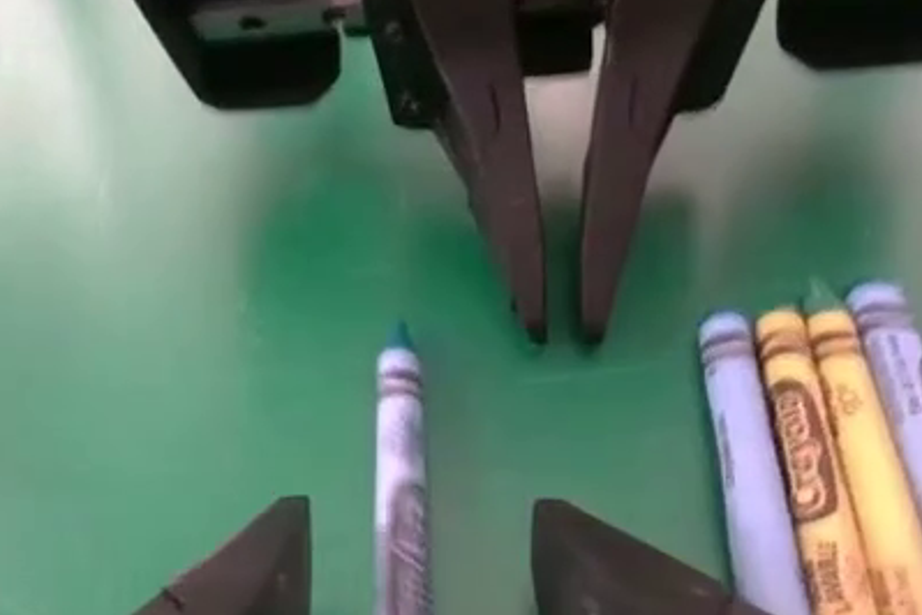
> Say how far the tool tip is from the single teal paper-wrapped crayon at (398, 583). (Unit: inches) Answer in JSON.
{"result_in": 0.4}
